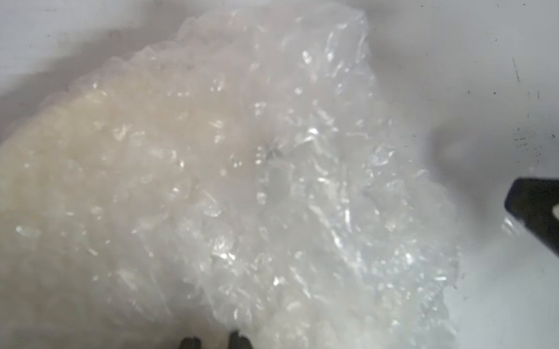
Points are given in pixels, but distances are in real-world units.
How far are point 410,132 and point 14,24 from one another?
184 mm

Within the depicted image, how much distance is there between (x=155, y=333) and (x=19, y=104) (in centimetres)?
7.4

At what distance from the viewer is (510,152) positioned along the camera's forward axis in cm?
26.4

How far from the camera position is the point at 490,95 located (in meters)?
0.262

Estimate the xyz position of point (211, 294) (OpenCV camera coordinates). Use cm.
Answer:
(-2.2, 3.6, 10.2)

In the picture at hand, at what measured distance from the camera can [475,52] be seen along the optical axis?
0.853ft

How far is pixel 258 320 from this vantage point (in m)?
0.109

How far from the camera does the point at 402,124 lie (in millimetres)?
188

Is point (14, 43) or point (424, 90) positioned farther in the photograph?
point (424, 90)

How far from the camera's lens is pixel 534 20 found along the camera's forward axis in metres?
0.346

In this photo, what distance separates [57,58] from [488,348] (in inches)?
9.58

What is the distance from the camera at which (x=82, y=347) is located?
8.0cm

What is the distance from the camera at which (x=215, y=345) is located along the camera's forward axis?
4.00 inches

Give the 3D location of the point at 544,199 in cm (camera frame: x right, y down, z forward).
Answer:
(9.9, 0.9, 15.0)

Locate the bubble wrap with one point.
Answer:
[253,197]

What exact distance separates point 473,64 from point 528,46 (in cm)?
10.9

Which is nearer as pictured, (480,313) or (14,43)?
(14,43)

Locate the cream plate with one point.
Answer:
(52, 175)
